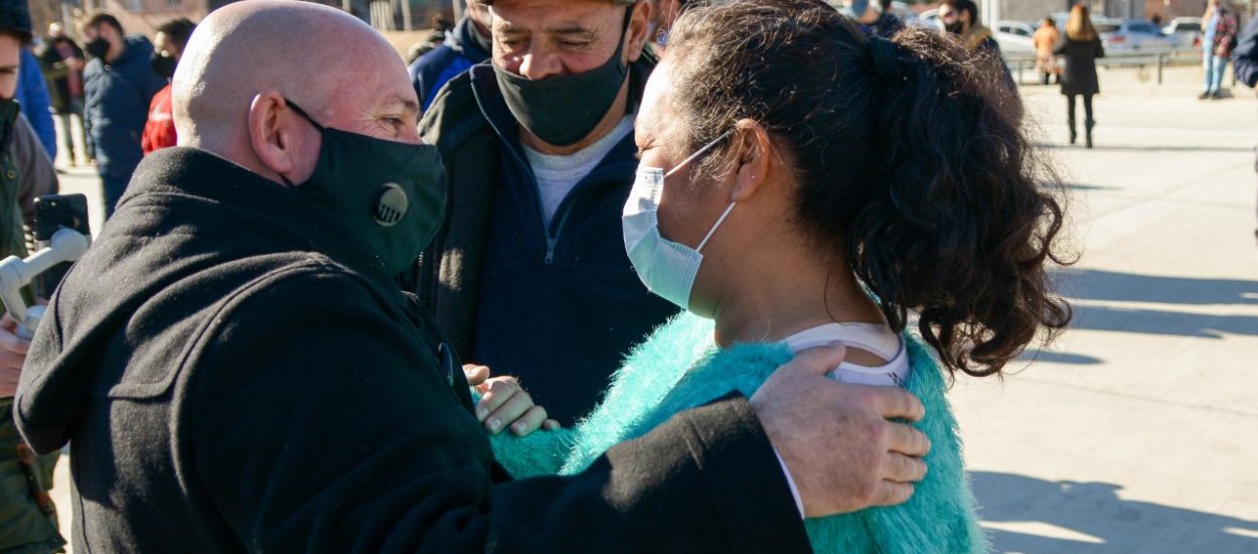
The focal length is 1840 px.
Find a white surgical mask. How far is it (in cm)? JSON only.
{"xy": [653, 247], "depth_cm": 168.4}
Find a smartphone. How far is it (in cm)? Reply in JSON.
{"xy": [49, 226], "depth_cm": 196.2}
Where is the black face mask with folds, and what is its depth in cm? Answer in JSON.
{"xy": [378, 191], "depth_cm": 168.1}
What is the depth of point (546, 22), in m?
2.30
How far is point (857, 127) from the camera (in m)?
1.57
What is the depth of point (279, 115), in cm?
159.7
